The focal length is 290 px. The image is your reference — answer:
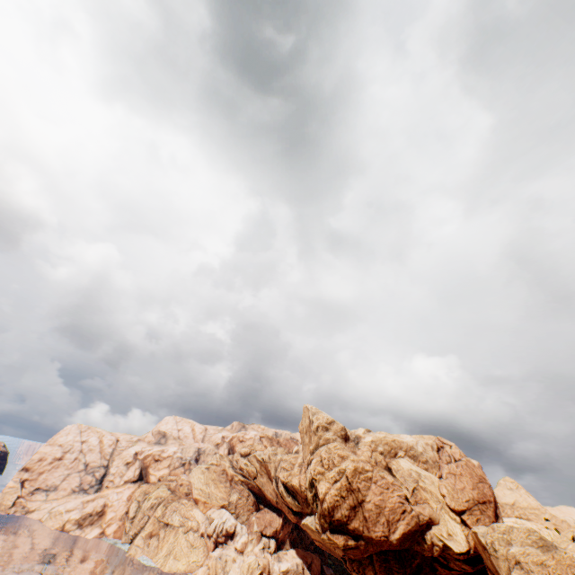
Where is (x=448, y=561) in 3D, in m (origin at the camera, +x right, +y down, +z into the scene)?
(32.74, 55.55, 58.38)

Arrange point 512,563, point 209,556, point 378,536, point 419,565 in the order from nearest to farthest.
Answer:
point 512,563 → point 378,536 → point 419,565 → point 209,556

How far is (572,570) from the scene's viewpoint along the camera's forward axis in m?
35.3

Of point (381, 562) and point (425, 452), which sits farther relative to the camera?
point (425, 452)

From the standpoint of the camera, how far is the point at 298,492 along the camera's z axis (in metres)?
77.3

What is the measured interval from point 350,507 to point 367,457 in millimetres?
12093

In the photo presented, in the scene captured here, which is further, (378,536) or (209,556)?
(209,556)

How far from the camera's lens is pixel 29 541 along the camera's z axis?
74.9 metres

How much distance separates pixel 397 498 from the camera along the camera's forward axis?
57.8m

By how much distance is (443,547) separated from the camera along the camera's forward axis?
5672 cm

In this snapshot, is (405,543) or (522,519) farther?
(522,519)

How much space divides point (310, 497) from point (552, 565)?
40594 millimetres

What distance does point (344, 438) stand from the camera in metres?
72.9

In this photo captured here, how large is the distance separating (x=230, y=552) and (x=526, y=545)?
69.6m

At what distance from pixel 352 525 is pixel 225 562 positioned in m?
44.0

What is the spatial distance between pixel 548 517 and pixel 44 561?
4611 inches

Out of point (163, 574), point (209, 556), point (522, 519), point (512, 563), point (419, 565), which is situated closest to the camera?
point (512, 563)

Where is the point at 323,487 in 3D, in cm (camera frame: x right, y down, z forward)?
(761, 4181, 6012)

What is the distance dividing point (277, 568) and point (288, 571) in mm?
3128

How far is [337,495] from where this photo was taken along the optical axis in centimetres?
5838

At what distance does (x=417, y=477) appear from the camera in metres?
65.6

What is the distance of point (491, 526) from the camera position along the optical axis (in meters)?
50.5

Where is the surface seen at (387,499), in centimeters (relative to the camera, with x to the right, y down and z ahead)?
(2008, 4241, 5762)
